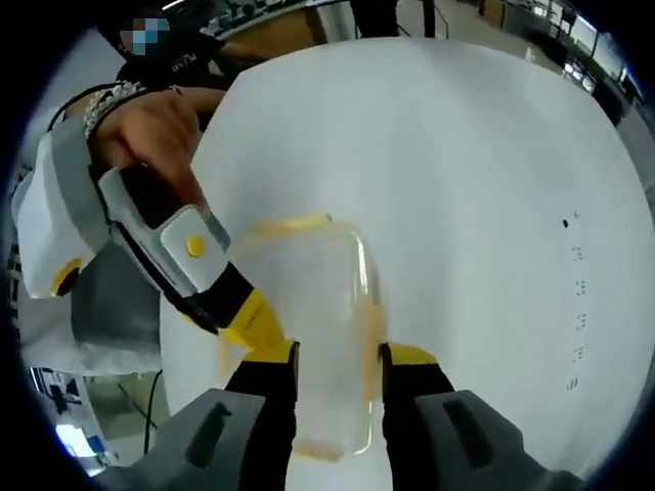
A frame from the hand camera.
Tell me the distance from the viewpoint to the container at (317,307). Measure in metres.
Approximately 0.207m.
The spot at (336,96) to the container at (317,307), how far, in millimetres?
Just about 309mm.
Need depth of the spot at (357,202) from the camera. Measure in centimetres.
Depth: 22.6cm.
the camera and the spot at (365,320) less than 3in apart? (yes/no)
No
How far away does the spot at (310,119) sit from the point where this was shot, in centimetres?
About 27.8cm.
